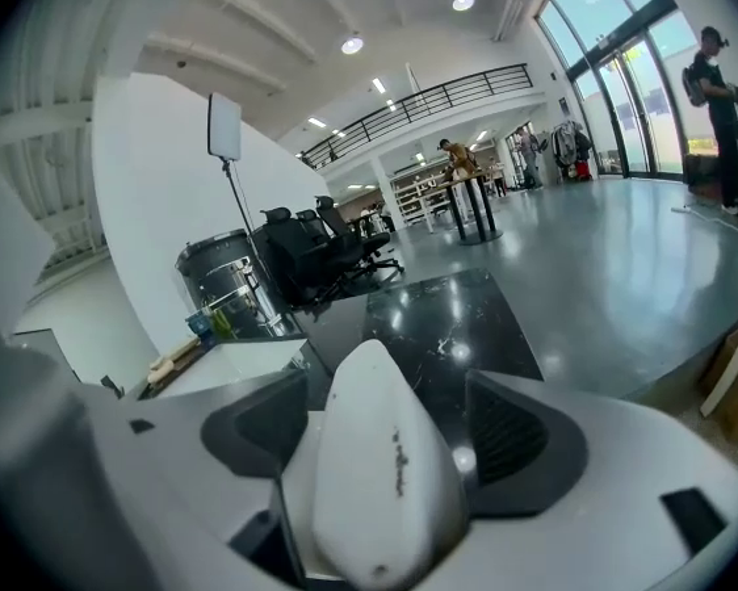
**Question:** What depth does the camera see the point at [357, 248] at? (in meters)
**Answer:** about 1.93 metres

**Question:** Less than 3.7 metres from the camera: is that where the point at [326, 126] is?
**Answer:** no

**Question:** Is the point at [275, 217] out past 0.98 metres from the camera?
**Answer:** yes

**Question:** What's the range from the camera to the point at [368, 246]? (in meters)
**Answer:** about 2.18 metres

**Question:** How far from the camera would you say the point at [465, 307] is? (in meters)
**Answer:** about 0.23 metres

